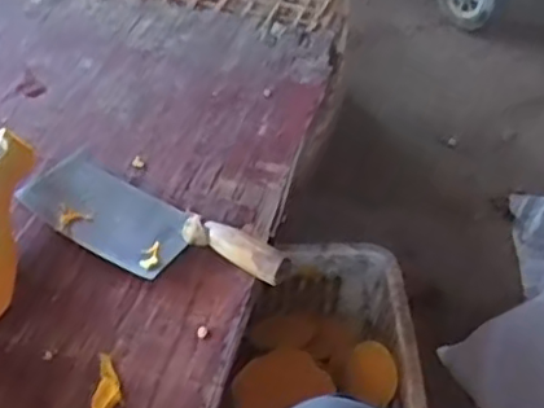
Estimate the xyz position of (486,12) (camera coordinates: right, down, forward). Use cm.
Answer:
(48.2, -43.1, 173.0)

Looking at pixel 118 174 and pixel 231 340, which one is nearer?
pixel 231 340

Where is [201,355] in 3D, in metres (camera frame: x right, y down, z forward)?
(-0.061, 0.131, 0.673)

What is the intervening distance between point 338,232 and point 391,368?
1.715ft

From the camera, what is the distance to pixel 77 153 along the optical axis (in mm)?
828

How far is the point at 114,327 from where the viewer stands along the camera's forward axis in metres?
0.691

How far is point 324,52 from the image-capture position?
1022 mm

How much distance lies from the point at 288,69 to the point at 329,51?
2.82 inches

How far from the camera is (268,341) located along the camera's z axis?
96.0 centimetres

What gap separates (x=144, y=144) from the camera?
862 mm

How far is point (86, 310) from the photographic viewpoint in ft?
2.306

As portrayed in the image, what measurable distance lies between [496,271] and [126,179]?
2.276 ft

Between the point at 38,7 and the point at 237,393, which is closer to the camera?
the point at 237,393

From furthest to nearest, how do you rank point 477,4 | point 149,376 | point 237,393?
point 477,4 → point 237,393 → point 149,376

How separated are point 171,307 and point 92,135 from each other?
25.4cm

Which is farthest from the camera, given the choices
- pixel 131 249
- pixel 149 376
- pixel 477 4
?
pixel 477 4

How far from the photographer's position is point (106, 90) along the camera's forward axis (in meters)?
0.929

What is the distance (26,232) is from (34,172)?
8.7 centimetres

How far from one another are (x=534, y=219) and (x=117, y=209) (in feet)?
2.678

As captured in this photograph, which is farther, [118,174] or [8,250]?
[118,174]

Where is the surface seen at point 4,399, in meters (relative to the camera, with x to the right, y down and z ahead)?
(-0.214, 0.157, 0.631)

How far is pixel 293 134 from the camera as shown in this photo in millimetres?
894

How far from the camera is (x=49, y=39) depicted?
3.222 ft
